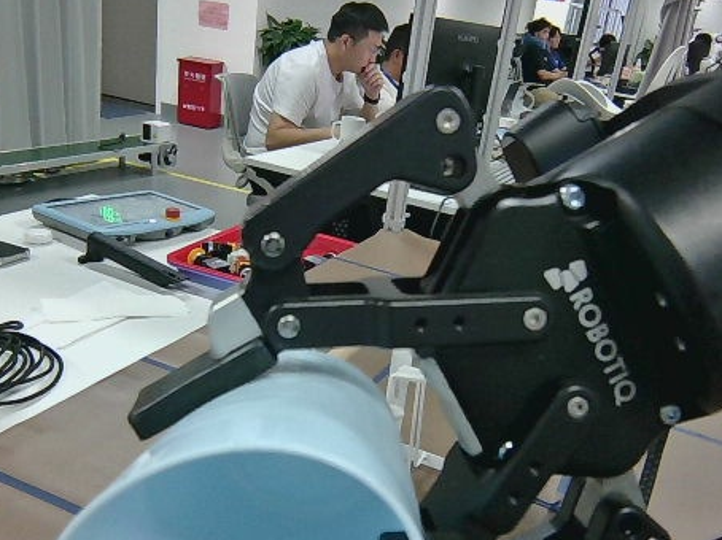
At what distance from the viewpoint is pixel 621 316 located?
0.593 ft

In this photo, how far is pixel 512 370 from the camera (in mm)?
181

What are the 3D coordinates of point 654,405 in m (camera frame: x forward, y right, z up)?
(0.186, 0.075, -0.035)

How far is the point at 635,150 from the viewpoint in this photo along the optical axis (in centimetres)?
17.7

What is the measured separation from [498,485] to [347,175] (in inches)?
3.36

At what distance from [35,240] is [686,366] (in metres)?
1.353

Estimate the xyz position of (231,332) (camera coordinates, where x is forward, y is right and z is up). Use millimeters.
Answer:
(178, -31, -15)

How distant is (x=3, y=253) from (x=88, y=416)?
0.657 metres

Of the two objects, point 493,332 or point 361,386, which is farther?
point 361,386

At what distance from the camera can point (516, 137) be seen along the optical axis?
0.277m

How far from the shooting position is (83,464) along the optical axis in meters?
0.650

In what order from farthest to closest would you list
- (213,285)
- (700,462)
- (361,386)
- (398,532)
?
(213,285) → (700,462) → (361,386) → (398,532)

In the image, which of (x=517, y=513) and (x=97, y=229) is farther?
(x=97, y=229)

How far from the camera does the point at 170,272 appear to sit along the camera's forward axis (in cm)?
122.2

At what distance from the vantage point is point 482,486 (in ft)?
0.612

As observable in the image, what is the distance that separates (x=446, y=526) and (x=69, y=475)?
52.7 centimetres

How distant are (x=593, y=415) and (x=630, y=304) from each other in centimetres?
2.9

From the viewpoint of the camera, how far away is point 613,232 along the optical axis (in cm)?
17.3

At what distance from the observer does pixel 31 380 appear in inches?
35.67

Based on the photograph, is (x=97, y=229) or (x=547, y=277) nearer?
(x=547, y=277)

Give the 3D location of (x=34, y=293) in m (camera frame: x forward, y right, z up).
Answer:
(1.150, -0.505, -0.036)

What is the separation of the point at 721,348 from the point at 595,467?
0.048m

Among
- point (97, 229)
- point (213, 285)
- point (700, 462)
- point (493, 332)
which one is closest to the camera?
point (493, 332)
